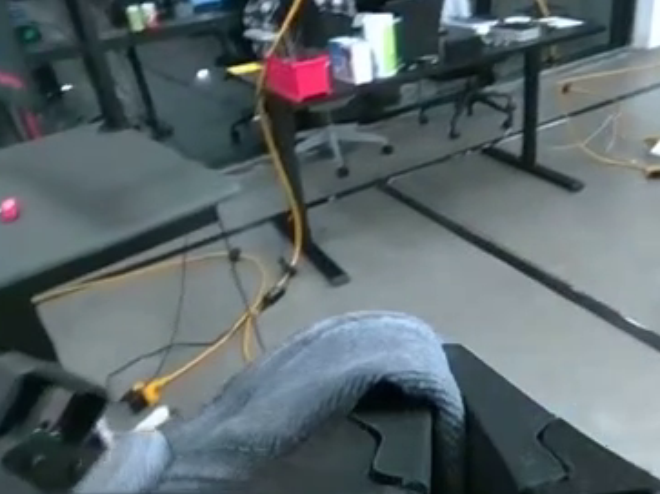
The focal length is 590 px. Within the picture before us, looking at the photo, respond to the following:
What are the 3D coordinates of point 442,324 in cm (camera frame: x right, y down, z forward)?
(42.4, 28.8, 216.4)

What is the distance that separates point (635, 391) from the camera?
171.2 cm

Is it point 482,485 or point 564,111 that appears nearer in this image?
point 482,485

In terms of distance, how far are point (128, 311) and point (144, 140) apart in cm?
148.1

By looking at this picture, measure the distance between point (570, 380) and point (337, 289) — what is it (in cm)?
103.3

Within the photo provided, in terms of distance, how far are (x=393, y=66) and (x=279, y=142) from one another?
21.78 inches

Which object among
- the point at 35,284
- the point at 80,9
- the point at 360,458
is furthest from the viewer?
the point at 80,9

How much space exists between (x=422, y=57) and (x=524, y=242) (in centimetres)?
91.6

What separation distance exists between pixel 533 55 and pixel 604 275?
1206 mm

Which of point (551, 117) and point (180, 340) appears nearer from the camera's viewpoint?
point (180, 340)

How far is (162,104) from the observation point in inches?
157.76

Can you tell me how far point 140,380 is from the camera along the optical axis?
86.36 inches

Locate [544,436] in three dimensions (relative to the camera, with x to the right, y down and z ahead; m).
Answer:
(0.025, 0.022, 0.066)

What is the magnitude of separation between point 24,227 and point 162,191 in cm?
21.7

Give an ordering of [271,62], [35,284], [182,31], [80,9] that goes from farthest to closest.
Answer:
[182,31] > [271,62] > [80,9] > [35,284]

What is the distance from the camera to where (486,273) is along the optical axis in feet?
7.931

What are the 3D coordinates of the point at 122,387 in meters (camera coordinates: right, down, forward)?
(-0.740, 0.510, 2.180)

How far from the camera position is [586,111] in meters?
3.847

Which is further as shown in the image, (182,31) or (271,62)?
(182,31)

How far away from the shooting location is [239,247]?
2964mm

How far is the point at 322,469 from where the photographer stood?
0.062 meters

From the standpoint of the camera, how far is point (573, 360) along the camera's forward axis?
187.8 centimetres

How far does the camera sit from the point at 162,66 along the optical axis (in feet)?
13.029
